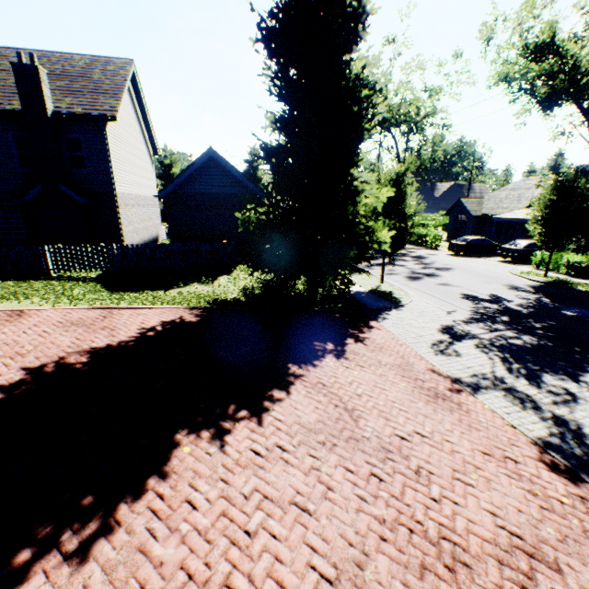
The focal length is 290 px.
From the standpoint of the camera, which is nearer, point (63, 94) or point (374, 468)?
point (374, 468)

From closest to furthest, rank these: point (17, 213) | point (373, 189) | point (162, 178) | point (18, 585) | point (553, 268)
point (18, 585) < point (373, 189) < point (17, 213) < point (553, 268) < point (162, 178)

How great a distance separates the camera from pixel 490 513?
161 inches

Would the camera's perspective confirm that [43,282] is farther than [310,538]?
Yes

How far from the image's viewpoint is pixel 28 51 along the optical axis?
16578 mm

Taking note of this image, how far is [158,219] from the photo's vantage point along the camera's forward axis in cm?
2445

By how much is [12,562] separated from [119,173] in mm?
17090

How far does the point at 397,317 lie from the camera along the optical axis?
1191 cm

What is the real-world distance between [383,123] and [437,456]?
3939 centimetres

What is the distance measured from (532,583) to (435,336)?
7.36 meters

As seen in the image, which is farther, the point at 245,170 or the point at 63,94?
the point at 245,170

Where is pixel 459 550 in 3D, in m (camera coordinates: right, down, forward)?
(2.00, 3.11, 3.57)

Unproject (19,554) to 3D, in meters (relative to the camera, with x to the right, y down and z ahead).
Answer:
(-2.83, 2.68, 3.03)

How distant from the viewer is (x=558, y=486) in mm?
4703

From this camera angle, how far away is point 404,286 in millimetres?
16625

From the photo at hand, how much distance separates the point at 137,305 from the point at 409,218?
42.6ft

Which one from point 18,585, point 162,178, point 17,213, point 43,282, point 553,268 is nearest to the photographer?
point 18,585

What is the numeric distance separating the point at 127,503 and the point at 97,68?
72.3 feet

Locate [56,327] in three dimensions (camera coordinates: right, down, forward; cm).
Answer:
(-663, 91, 821)

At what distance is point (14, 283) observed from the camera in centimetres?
1155

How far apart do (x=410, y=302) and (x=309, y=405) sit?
9.50m

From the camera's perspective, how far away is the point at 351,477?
4410mm

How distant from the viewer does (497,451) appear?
531 centimetres
